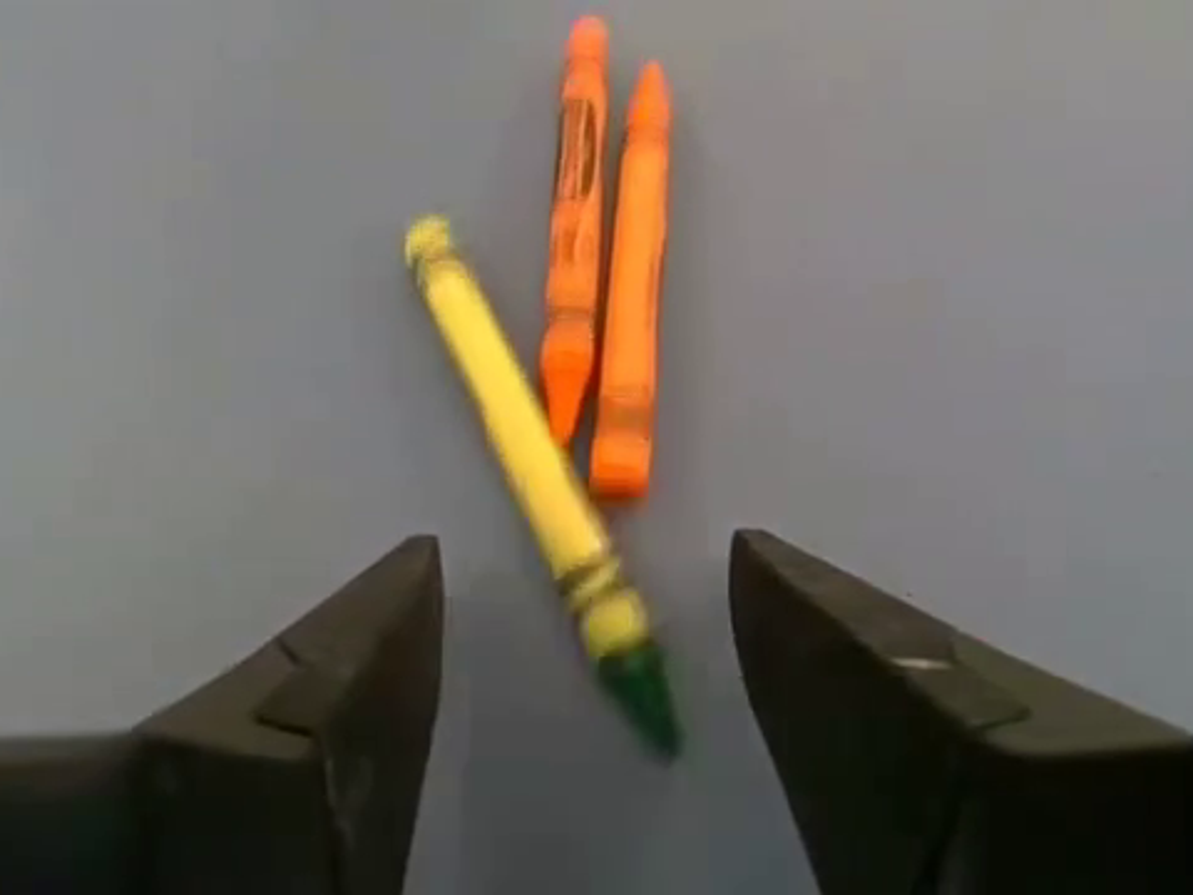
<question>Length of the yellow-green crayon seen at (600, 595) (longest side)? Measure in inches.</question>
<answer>Best guess, 3.7 inches.</answer>
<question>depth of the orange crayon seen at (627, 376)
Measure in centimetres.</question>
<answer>It's 12.4 centimetres away.</answer>
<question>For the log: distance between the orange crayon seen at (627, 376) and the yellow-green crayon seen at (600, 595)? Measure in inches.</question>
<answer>I'd say 1.4 inches.</answer>
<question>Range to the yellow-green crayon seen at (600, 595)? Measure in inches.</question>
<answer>About 4.3 inches.</answer>
